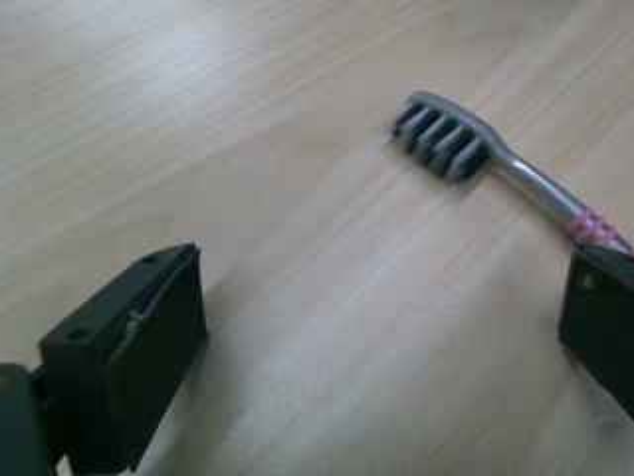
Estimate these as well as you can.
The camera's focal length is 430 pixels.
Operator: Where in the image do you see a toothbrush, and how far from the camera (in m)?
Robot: (x=476, y=151), 0.114 m
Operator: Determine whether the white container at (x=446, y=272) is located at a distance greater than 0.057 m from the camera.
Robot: The camera can't see the white container from here.
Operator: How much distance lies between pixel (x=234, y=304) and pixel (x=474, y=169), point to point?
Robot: 0.072 m
